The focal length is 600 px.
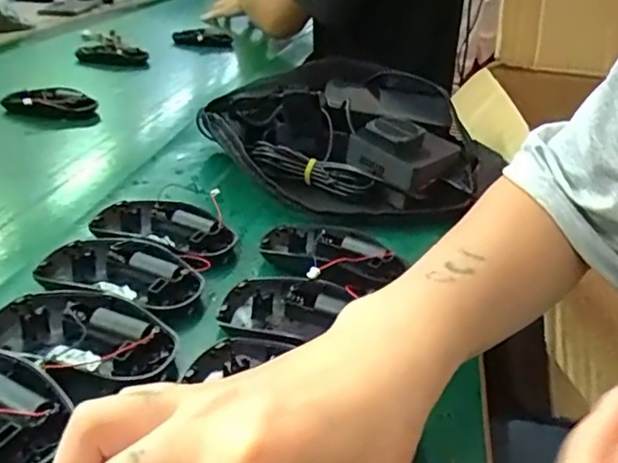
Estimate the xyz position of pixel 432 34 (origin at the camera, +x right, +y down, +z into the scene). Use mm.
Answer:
(226, -362, 1094)

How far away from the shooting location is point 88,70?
80.8cm

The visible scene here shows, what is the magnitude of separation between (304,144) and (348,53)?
0.515 meters

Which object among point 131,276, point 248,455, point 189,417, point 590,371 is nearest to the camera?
point 248,455

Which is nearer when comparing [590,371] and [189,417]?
[189,417]

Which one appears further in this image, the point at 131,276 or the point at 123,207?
the point at 123,207

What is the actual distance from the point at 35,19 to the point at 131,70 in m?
0.325

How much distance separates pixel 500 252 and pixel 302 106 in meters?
0.293

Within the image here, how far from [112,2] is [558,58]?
0.964m

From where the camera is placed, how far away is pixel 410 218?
1.587 ft

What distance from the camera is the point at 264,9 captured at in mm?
994

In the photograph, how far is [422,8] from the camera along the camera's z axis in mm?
1040

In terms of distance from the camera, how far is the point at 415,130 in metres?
0.521

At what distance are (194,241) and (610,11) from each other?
74.0 cm

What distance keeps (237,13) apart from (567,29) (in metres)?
0.648

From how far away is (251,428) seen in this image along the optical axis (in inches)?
7.11

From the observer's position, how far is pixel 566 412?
41.5 cm

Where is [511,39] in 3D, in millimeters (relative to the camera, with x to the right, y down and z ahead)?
(270, -256, 793)

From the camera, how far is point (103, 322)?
1.072 feet

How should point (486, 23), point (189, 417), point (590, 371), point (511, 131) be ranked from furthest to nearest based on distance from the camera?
point (486, 23), point (511, 131), point (590, 371), point (189, 417)

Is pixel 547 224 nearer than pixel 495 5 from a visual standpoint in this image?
Yes

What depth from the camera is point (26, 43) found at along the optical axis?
3.064ft

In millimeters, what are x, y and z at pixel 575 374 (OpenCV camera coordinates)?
(190, 103, 426)
